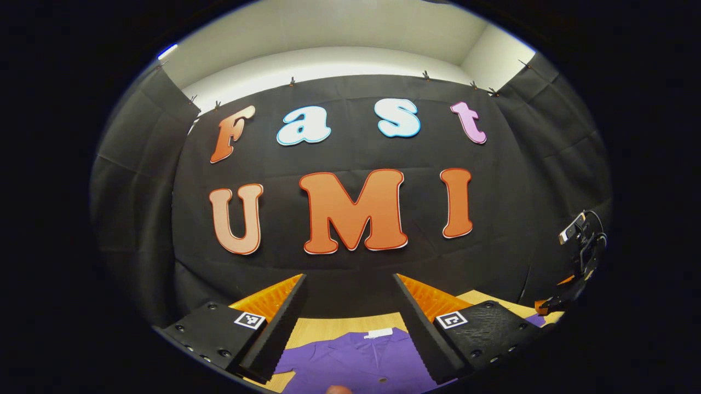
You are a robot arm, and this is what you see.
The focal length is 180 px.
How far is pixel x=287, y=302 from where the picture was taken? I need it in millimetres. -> About 95 mm from the camera.
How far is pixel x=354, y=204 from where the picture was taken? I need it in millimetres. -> About 619 mm from the camera.
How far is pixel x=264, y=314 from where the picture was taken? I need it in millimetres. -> About 75 mm from the camera.
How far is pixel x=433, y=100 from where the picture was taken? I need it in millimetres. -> About 705 mm from the camera.
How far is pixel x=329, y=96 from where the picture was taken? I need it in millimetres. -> About 727 mm from the camera.
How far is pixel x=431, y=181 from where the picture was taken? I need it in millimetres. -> About 642 mm from the camera.
